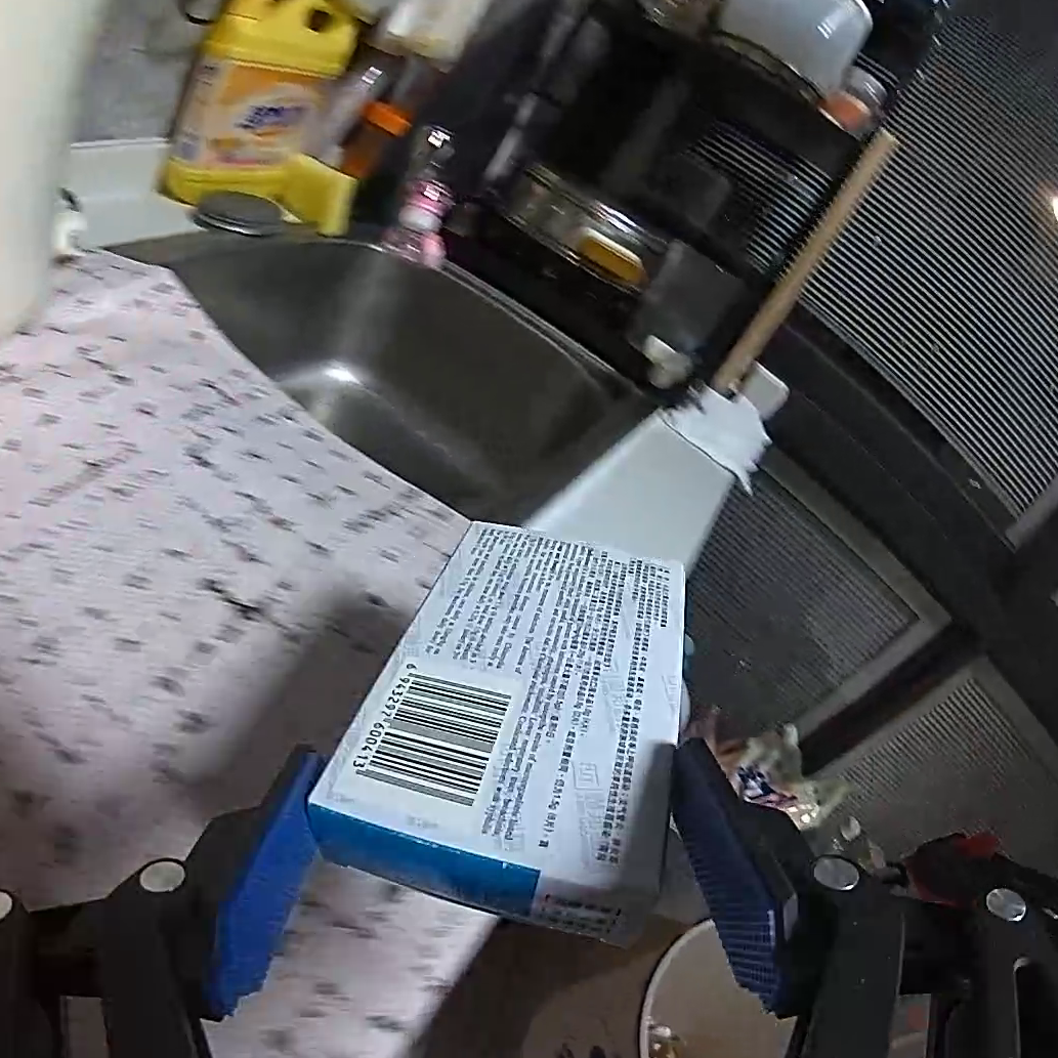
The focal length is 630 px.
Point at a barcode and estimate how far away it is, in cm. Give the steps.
Location: (442, 731)
Edges: (385, 719), (494, 753)
Size in the image = √((494 − 385)² + (753 − 719)²) = 114 px
Actual size ≈ 2.2 cm
Depth = focal length × actual size ÷ size in the image = 630 × 2.2 ÷ 114 = 12.2 cm
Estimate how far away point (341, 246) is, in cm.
51.1
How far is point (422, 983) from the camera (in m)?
0.165
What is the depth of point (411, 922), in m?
0.177
